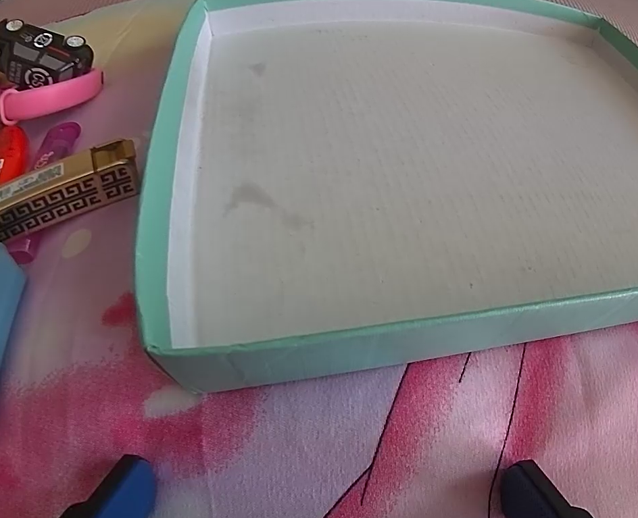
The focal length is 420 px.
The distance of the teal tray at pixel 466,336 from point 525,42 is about 24.1 cm.
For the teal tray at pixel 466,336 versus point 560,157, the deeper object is point 560,157.
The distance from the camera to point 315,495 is 9.1 cm.
